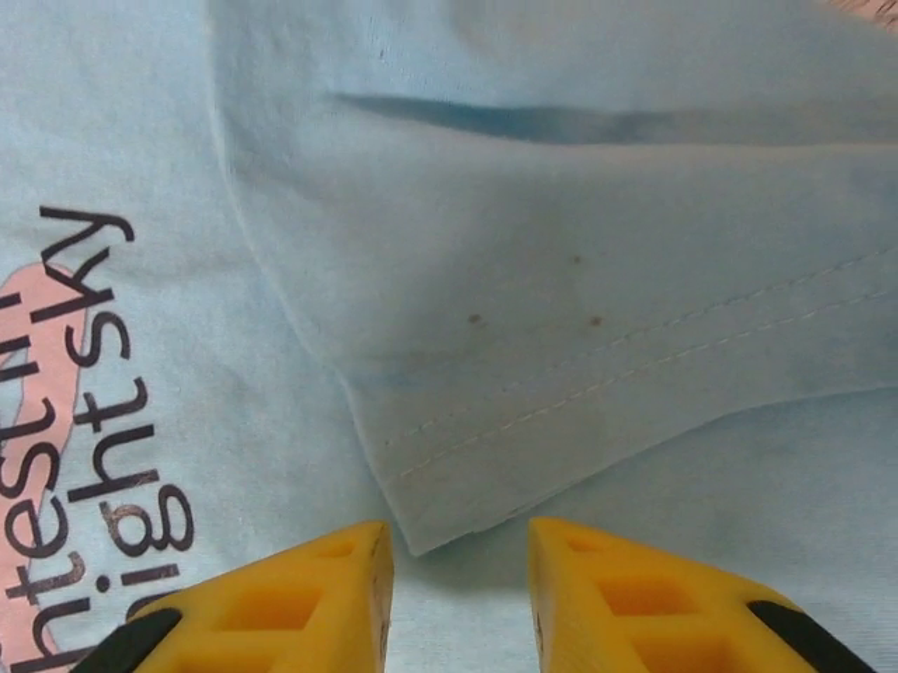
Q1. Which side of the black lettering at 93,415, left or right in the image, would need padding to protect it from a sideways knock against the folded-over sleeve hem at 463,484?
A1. Right.

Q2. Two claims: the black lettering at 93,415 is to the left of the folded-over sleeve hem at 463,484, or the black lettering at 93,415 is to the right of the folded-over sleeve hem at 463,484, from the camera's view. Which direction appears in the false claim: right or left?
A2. Right.

